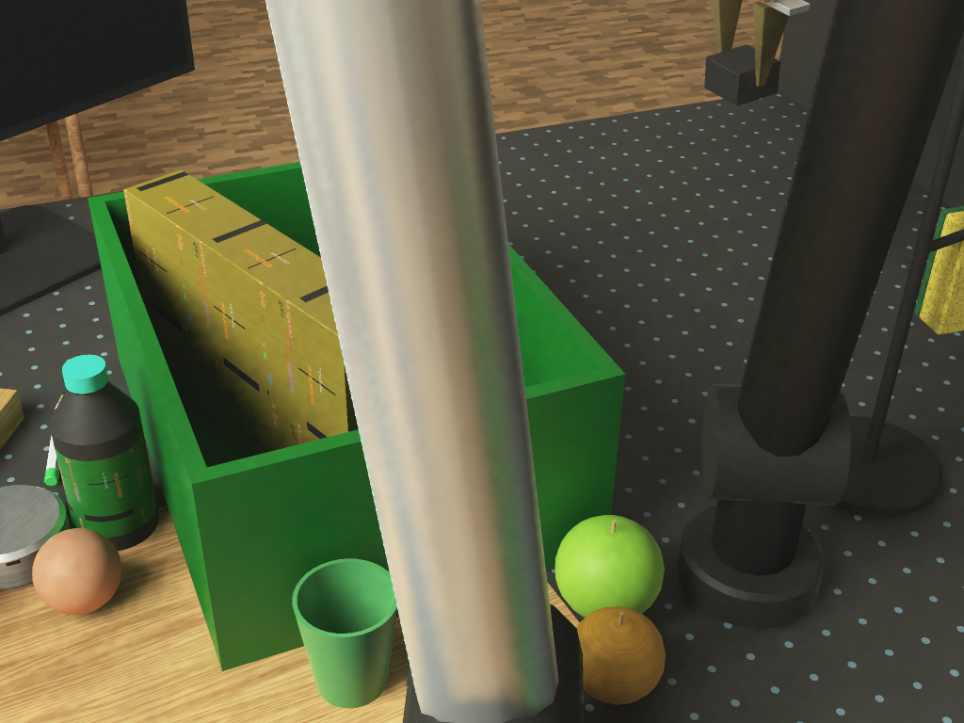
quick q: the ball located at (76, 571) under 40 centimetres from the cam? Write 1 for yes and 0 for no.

0

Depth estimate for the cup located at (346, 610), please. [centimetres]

83.1

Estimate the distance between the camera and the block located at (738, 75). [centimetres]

101.0

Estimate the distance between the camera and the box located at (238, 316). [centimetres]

92.8

